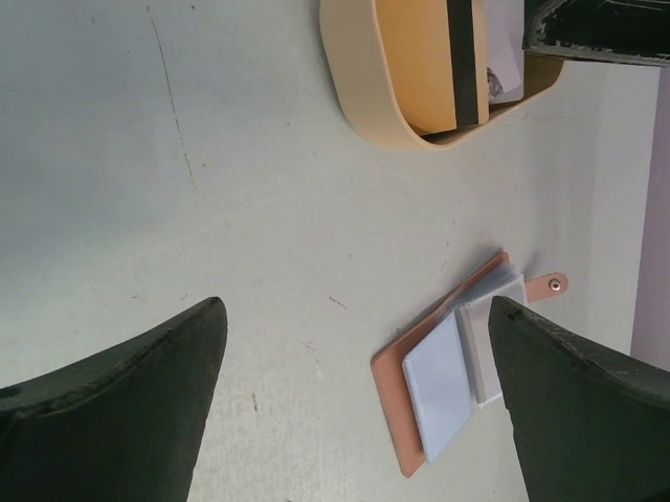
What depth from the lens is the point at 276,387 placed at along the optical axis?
232mm

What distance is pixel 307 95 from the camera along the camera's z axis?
22.2 cm

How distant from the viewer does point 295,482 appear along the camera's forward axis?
0.248 meters

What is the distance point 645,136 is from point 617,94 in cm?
12.6

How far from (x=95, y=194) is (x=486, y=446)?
1.194ft

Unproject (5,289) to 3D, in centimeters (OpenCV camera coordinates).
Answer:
(-10.9, 1.3, 15.5)

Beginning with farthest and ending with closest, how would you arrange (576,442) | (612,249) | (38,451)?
(612,249) → (576,442) → (38,451)

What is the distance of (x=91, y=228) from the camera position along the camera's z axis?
169 millimetres

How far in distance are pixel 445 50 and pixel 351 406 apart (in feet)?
0.665

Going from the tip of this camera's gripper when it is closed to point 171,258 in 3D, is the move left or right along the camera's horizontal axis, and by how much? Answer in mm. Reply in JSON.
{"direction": "left", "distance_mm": 74}

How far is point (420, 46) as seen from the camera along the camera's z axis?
0.702 feet

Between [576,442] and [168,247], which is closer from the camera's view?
[576,442]

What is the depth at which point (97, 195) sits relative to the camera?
0.169 metres

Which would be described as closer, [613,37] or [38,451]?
[38,451]

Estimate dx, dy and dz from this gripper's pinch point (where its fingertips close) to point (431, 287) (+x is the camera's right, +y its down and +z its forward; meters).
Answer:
(0.059, 0.006, 0.156)

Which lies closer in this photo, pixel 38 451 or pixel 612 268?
pixel 38 451

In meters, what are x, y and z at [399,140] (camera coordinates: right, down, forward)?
(0.032, -0.054, 0.220)

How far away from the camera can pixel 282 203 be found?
22.0cm

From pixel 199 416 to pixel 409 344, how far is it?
189 millimetres

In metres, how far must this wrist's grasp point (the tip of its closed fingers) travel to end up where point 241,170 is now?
0.092

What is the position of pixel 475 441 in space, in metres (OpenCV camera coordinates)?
(0.119, 0.162, 0.372)

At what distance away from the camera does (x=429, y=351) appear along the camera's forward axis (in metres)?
0.291

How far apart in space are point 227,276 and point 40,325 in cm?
7.2

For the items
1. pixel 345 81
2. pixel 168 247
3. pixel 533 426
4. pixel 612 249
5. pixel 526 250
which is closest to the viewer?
pixel 533 426

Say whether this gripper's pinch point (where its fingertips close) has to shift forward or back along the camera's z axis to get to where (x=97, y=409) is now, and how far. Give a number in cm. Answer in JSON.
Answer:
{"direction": "back", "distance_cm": 7.0}

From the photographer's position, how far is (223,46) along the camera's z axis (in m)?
0.192

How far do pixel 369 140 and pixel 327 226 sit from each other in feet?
0.171
